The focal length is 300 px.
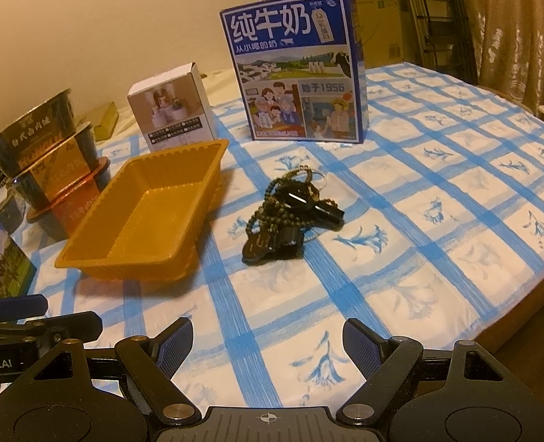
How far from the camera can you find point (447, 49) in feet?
4.372

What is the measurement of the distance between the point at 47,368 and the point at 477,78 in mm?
2144

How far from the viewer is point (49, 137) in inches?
16.87

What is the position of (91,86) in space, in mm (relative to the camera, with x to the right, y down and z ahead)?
(-780, -613, 1084)

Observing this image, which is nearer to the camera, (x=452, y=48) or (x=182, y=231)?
(x=182, y=231)

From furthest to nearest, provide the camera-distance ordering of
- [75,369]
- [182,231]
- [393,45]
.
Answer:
[393,45] > [182,231] > [75,369]

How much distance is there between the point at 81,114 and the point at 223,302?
127.0 cm

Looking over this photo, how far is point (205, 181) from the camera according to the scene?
0.417m

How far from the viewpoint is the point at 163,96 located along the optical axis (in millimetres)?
522

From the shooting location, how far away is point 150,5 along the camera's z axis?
988 mm

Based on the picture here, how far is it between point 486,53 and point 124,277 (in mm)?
2029

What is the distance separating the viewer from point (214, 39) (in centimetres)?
118.5

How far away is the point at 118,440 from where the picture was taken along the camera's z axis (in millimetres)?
41

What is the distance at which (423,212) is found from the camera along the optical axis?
0.369 meters

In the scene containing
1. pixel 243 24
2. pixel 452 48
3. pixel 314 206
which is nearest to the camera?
pixel 314 206

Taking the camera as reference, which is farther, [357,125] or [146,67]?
[146,67]

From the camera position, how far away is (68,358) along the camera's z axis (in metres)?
0.069

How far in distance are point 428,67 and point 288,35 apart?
128.4cm

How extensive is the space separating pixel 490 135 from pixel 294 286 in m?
0.528

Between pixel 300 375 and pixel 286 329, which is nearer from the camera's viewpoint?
pixel 300 375

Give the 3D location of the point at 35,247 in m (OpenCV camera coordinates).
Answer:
(-0.527, 0.045, 0.530)

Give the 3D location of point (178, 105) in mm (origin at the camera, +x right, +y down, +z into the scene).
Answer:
(-177, -224, 540)

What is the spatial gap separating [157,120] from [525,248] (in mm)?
643
